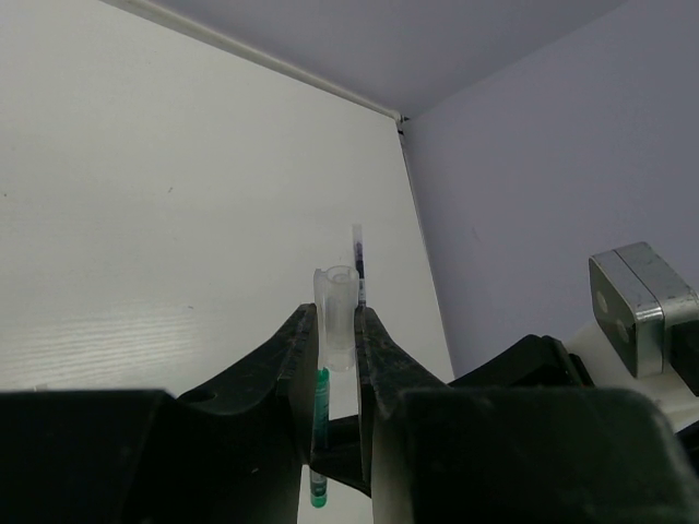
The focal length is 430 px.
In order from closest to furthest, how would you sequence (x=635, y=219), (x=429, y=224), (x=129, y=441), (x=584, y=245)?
(x=129, y=441) < (x=635, y=219) < (x=584, y=245) < (x=429, y=224)

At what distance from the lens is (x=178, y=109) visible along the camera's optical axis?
45.3 cm

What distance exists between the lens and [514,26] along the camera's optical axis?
62.3 cm

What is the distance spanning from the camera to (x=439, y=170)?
2.618 feet

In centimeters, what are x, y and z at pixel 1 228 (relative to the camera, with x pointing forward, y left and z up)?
(31.1, 25.8, 2.9)

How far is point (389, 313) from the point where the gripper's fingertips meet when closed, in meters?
0.492

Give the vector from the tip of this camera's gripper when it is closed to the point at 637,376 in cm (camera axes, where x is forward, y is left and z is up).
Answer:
(2.2, -12.1, -2.8)

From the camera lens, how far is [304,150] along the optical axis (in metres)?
0.586

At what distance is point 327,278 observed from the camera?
15.3 centimetres

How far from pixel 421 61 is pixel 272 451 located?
710 mm

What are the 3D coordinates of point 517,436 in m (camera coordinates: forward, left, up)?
(0.032, -0.012, -0.013)

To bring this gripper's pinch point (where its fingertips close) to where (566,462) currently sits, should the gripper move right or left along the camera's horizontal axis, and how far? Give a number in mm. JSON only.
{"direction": "right", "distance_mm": 21}

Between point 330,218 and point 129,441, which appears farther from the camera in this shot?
point 330,218

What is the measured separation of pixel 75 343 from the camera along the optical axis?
32.9 cm

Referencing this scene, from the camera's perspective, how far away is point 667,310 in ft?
0.498

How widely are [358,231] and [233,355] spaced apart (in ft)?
0.912

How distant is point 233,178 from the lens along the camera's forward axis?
1.584ft

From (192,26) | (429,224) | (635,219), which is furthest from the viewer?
(429,224)

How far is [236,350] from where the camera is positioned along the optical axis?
43.1 centimetres

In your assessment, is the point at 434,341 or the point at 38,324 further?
the point at 434,341

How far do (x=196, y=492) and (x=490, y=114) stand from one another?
791 mm

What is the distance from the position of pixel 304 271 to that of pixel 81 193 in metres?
0.249

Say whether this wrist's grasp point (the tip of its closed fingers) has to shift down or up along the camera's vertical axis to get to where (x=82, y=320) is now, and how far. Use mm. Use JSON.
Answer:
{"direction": "down", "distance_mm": 25}

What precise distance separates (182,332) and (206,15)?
37.4 cm

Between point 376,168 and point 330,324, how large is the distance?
589 mm

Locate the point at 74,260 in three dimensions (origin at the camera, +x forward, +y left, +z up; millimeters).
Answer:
(342, 225, 6)

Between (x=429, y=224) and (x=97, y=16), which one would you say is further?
(x=429, y=224)
